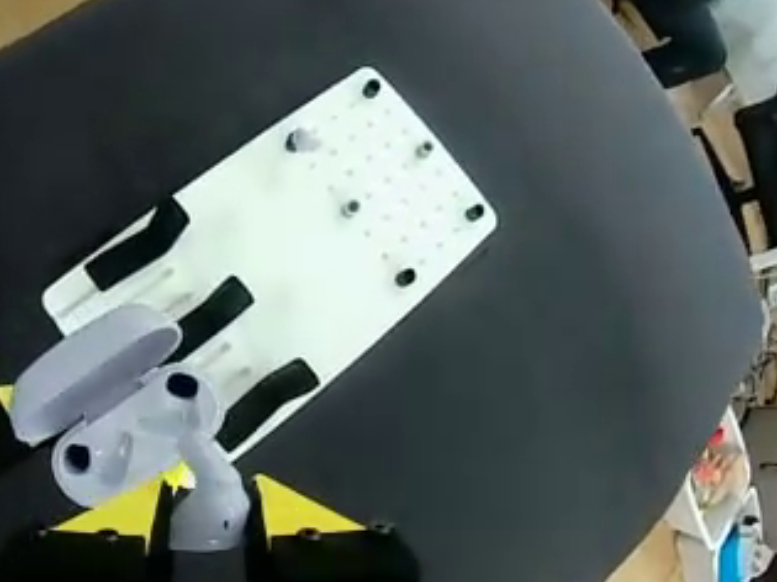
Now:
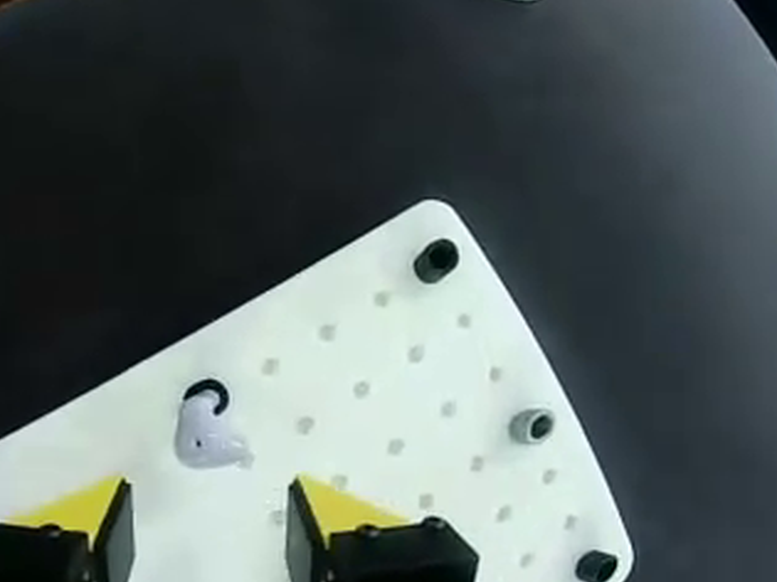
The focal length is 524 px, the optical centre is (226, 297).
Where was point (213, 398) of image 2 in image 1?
[299, 135]
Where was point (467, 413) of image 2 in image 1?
[395, 146]
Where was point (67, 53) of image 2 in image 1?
[180, 7]
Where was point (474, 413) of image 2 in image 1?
[398, 146]
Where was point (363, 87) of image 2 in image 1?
[328, 22]
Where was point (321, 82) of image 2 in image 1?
[309, 21]
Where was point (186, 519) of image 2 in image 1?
[292, 192]
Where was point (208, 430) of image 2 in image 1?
[306, 136]
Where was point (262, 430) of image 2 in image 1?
[315, 154]
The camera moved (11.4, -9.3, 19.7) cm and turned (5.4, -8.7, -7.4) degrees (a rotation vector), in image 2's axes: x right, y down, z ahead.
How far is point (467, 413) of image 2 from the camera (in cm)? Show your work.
Same point in image 1: (395, 146)
Lens distortion: too large to triangulate
Depth by eye ≈ 14.6 cm
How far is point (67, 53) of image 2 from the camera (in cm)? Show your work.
Same point in image 1: (180, 7)
Lens distortion: too large to triangulate
Depth by eye ≈ 19.2 cm
